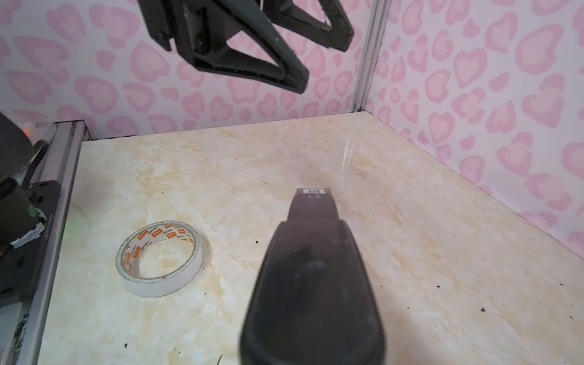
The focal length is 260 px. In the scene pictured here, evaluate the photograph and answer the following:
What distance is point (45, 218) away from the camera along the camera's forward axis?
1.184ft

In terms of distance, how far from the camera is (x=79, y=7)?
1.676 feet

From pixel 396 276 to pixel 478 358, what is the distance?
0.385 ft

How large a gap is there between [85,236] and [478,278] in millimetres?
542

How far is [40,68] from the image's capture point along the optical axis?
1.750 feet

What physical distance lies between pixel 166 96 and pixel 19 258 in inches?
16.56

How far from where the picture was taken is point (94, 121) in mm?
608

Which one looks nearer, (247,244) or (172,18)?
(172,18)

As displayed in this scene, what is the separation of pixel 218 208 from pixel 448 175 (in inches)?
19.08

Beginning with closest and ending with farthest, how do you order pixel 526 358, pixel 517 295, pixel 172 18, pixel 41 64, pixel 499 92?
pixel 172 18 → pixel 526 358 → pixel 517 295 → pixel 499 92 → pixel 41 64

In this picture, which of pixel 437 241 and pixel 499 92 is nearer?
pixel 437 241

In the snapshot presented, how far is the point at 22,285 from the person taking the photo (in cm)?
29.1

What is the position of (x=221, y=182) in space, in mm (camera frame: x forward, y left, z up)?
(471, 122, -2)

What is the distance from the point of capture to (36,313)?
0.919ft

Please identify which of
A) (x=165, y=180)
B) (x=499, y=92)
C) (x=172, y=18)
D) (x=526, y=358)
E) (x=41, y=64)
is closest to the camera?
(x=172, y=18)

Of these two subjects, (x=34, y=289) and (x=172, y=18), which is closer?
(x=172, y=18)

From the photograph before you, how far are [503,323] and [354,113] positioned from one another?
23.66 inches

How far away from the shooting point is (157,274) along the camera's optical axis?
0.32m

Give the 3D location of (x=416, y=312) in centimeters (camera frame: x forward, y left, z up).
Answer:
(30.0, -15.4, -15.0)

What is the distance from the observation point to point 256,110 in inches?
29.44

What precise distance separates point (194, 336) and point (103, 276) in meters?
0.14

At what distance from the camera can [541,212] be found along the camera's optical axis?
0.46 metres

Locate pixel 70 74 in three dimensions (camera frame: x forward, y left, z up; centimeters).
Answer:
(55.4, 43.2, 19.6)
